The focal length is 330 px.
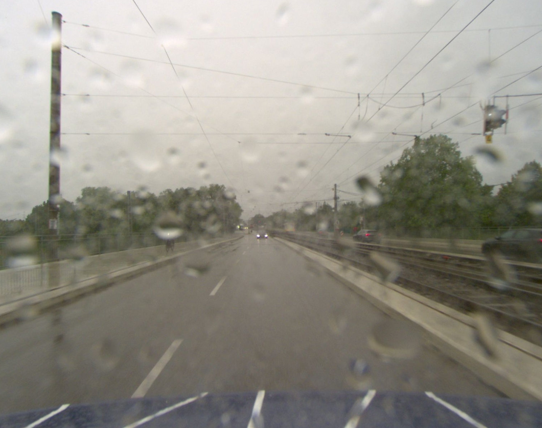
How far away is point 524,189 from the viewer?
165ft

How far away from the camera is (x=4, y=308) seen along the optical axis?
639cm

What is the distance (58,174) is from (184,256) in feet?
24.3

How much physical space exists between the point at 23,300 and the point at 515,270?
44.8 ft

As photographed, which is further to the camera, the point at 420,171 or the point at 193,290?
the point at 420,171

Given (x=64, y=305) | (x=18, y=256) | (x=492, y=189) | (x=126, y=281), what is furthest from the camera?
(x=492, y=189)

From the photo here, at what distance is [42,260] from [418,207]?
41829 mm

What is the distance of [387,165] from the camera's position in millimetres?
49502

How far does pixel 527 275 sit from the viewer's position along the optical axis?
9.97m

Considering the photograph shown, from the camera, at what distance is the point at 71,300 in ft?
24.5

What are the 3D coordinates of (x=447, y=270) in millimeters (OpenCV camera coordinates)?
(6036, 1961, 11317)

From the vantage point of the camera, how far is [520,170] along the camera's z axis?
5259 centimetres

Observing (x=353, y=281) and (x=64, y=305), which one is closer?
(x=64, y=305)

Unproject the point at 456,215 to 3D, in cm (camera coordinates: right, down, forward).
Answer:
(2337, 27, 4202)

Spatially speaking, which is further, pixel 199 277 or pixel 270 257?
pixel 270 257

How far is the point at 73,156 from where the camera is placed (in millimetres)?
15890

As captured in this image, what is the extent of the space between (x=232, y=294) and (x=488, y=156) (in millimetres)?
13453

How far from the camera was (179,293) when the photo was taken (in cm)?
833

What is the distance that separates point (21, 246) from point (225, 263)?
7.95m

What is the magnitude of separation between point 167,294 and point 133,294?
998 millimetres

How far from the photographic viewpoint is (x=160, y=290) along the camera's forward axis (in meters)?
8.82

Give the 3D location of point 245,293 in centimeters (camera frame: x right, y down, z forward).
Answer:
(-64, 197, 793)

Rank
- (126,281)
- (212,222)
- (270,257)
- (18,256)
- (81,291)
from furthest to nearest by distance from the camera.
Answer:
(212,222) → (270,257) → (18,256) → (126,281) → (81,291)
